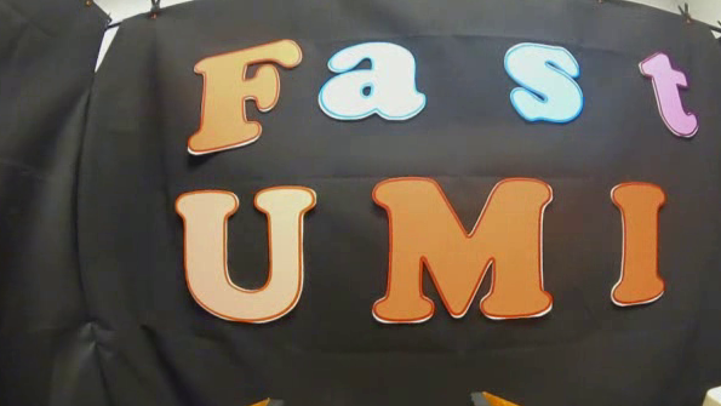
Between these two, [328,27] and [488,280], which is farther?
[328,27]

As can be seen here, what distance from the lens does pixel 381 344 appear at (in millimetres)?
729

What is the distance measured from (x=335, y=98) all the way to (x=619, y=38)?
84.7cm

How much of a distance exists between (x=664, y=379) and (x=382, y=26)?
1.240 meters

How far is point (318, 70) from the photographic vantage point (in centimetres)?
90.2

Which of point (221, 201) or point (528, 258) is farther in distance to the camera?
point (221, 201)

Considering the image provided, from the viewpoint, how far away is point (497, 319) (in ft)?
2.334

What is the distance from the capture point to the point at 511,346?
692mm

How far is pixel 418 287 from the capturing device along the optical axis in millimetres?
744

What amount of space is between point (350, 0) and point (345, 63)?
0.270 meters

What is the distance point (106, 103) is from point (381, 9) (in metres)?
0.821

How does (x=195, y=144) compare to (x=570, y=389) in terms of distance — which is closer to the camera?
(x=570, y=389)

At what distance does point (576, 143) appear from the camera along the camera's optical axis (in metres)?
0.778

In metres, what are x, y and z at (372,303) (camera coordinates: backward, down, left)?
(-0.751, 0.228, -0.024)

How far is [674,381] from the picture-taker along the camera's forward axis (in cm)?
61.1

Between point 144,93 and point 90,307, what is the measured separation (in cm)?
67.3

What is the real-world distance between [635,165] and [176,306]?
115.1 centimetres

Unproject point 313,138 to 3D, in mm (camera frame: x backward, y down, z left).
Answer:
(-854, -164, 106)

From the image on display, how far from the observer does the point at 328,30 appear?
938 mm

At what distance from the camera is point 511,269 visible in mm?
730

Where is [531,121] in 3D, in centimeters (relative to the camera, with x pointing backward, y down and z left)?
(-80.4, -21.5, -38.5)
